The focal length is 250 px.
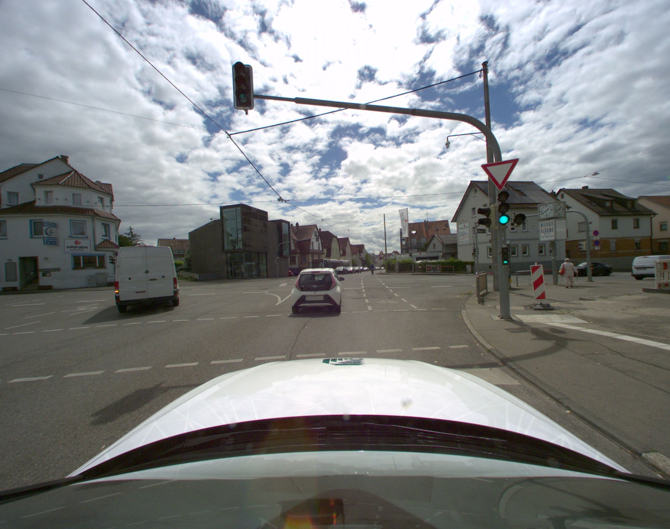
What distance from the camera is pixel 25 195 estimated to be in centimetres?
2506

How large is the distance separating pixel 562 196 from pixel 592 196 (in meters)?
3.26

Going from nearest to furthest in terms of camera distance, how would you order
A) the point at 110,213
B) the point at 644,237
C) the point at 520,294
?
the point at 520,294 < the point at 110,213 < the point at 644,237

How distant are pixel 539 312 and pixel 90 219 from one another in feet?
122

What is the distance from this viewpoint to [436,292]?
14.0m

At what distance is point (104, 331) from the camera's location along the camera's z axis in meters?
6.67

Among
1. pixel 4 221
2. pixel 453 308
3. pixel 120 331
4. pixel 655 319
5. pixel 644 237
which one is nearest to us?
pixel 655 319

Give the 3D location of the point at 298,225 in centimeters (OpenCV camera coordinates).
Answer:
(-920, -839, 5655)

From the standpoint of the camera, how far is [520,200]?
3215 cm

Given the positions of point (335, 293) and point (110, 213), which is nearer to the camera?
point (335, 293)

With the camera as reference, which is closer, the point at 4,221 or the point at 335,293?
the point at 335,293

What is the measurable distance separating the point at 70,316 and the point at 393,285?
16.2 meters

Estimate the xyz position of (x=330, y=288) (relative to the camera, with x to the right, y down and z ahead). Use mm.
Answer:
(-286, 774, 7709)

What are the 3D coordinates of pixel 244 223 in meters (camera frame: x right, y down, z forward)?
(-12.37, -5.09, 32.56)

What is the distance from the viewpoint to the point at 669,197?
40.5m

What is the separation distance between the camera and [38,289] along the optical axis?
2408 cm

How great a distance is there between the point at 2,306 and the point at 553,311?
80.2ft

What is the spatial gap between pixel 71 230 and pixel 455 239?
4848 cm

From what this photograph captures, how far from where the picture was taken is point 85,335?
6.39 metres

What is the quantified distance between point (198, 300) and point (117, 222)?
83.5 feet

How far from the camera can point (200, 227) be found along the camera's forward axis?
4065 centimetres

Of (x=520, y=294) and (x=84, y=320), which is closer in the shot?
(x=84, y=320)

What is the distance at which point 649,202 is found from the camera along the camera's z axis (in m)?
39.7
